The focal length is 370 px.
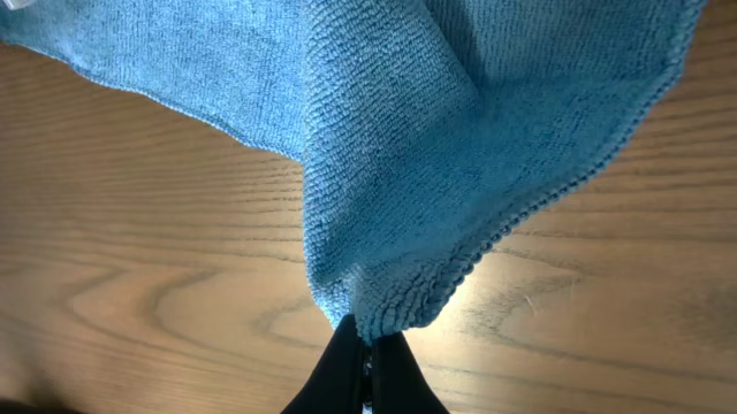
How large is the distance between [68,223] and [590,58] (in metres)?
0.31

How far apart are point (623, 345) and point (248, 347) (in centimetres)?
21.7

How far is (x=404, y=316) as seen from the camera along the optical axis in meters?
0.08

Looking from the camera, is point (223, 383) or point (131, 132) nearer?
point (131, 132)

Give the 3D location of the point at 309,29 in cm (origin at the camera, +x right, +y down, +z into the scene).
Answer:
(-1.8, -5.7, 12.0)

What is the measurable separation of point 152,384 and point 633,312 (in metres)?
0.35

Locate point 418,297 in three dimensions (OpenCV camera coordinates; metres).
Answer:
(0.013, 0.022, 0.088)

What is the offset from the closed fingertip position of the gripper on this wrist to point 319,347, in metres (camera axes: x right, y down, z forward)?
(-0.028, 0.054, 0.137)

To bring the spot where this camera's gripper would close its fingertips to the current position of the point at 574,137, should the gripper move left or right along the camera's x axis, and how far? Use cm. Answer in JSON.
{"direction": "right", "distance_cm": 6.8}

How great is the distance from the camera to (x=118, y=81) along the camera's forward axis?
17.7cm

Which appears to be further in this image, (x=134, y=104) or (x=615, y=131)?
(x=134, y=104)

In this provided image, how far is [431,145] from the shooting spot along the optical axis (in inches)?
5.18

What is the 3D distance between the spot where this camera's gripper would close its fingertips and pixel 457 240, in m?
0.04

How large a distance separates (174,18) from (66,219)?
0.576 feet

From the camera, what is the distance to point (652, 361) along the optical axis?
0.17 meters

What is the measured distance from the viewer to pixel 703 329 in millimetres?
155

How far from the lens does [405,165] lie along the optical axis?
13.0 cm

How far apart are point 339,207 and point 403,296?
4.3cm

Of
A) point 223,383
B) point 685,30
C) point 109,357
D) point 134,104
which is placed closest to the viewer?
point 685,30

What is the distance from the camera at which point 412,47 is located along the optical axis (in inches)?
4.87

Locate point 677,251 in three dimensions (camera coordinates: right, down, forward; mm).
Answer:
(122, 18, 144)

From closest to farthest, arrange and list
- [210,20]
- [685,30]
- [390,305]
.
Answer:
[390,305], [685,30], [210,20]

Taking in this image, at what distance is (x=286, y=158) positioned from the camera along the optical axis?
0.580 ft

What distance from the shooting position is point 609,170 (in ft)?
0.46

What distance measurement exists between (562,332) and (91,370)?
39.2cm

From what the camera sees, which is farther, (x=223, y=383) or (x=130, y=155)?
(x=223, y=383)

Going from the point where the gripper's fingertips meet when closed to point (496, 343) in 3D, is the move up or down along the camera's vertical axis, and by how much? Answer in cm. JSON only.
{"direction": "down", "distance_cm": 3.5}
